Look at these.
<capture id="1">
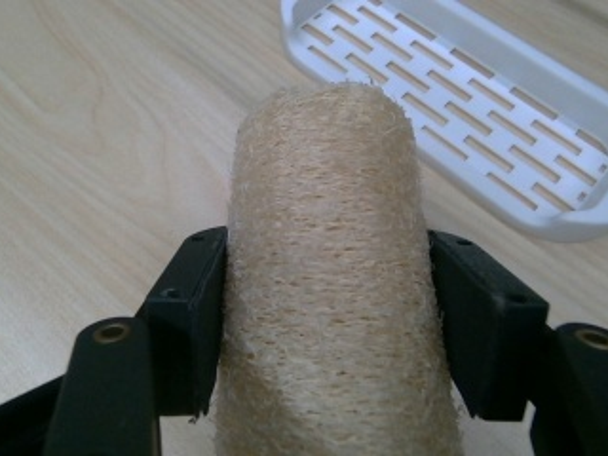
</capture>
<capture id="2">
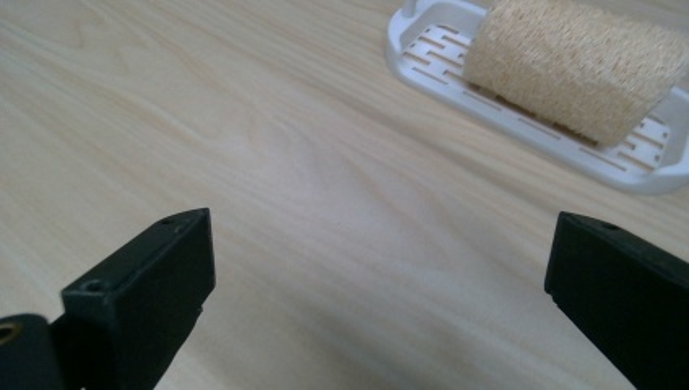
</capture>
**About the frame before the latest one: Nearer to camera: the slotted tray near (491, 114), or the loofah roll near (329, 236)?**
loofah roll

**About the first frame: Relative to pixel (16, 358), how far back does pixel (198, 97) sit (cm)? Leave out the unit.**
4.4

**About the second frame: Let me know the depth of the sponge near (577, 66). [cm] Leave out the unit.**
14.5

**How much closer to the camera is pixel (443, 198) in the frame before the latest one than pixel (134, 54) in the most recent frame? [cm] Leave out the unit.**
4.4

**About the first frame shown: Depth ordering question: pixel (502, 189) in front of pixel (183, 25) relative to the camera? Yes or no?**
yes

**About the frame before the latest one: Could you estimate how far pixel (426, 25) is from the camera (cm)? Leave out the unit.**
19.4

